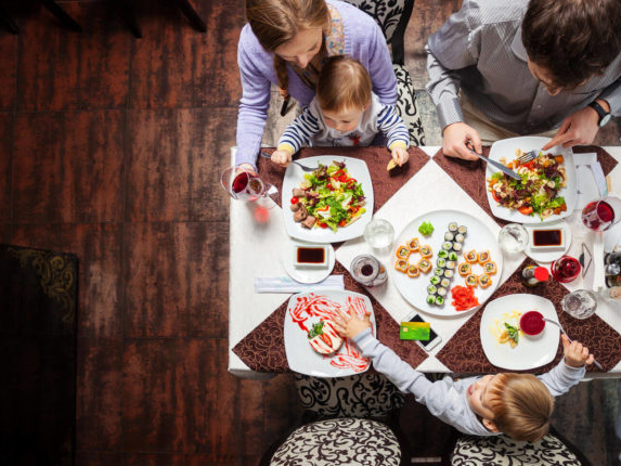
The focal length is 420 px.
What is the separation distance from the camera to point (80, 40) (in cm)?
277

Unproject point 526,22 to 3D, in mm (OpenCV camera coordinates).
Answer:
(586, -573, 1083)

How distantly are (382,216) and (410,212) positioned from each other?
0.11 m

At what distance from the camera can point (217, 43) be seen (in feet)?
8.60

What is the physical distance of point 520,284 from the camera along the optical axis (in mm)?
1438

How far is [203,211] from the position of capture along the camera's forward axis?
8.44 ft

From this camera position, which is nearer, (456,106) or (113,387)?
(456,106)

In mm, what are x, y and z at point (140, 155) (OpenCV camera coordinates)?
(-1028, -473, 2661)

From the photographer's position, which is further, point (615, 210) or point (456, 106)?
point (456, 106)

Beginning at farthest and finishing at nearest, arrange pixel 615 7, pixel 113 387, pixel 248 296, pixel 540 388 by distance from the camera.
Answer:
pixel 113 387
pixel 248 296
pixel 540 388
pixel 615 7

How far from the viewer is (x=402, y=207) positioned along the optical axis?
1.53 metres

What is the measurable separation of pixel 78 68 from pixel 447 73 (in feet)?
7.62

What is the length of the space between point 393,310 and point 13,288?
1664mm

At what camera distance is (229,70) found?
8.53 feet

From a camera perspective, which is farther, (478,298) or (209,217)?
(209,217)

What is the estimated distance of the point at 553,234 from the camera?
143 cm

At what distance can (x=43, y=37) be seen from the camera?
2815 millimetres

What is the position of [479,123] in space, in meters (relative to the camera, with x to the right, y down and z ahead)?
(0.77, -0.50, 1.82)

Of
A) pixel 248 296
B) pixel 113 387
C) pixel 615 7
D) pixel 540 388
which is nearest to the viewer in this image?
pixel 615 7

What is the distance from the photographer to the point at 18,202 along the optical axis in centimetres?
276

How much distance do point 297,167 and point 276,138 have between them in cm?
95

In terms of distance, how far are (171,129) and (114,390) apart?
62.2 inches

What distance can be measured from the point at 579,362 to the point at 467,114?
3.63 feet
